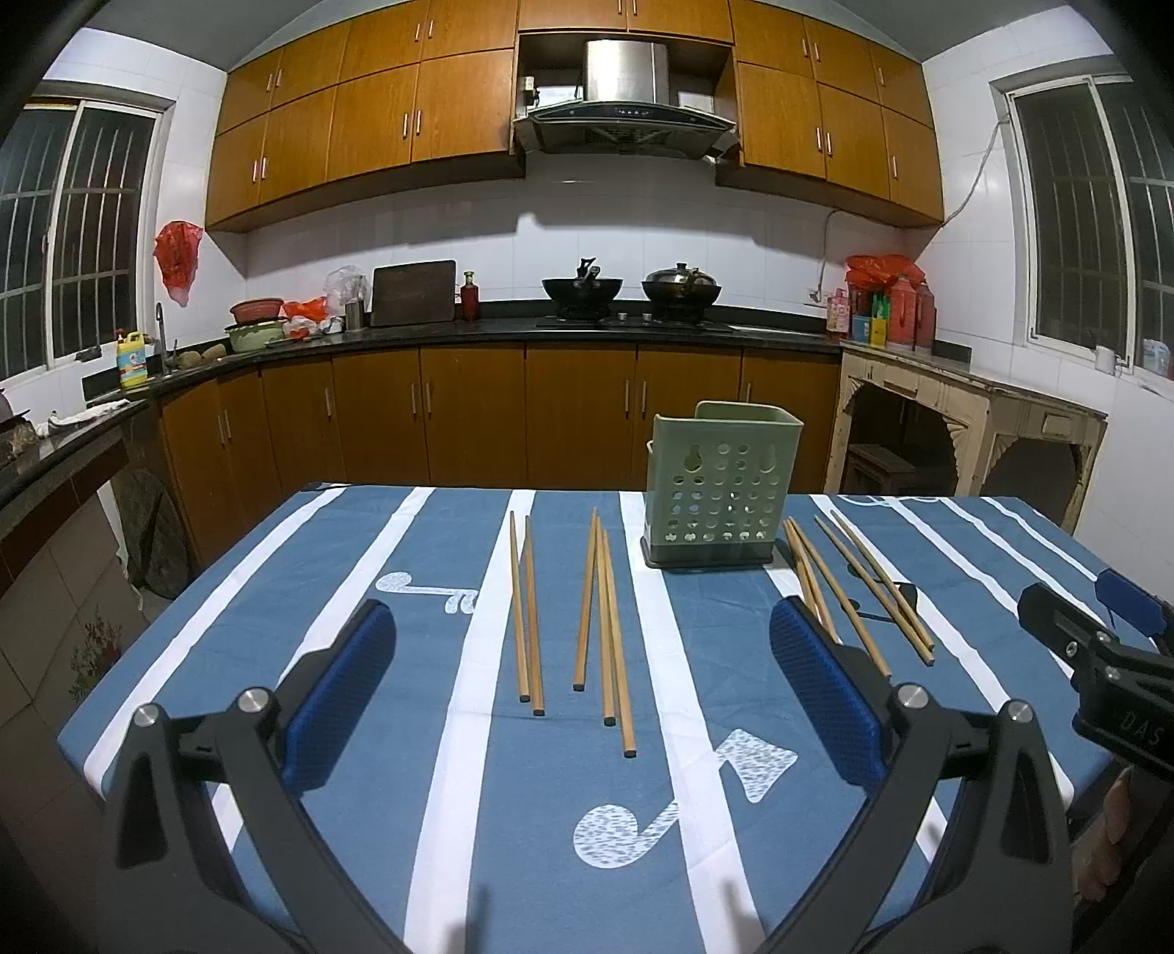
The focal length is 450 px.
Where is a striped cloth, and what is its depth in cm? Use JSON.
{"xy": [486, 826], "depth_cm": 17.3}
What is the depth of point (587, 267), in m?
1.59
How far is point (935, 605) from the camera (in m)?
0.33
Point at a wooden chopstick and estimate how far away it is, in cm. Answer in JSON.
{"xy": [890, 607], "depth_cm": 32.6}
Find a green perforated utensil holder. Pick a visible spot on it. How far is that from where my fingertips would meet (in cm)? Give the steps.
Where the fingertips would meet: at (584, 596), depth ≈ 13.1 cm
Green perforated utensil holder: at (719, 468), depth ≈ 37.2 cm
Forward = object depth - fingertip depth = 37.2 - 13.1 = 24.1 cm
Right of the fingertips ≈ 11.4 cm
Down from the fingertips ≈ -4.3 cm
Total distance = sqrt(forward^2 + right^2 + down^2) = sqrt(24.1^2 + 11.4^2 + (-4.3)^2) = 27.0 cm
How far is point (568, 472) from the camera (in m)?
1.65
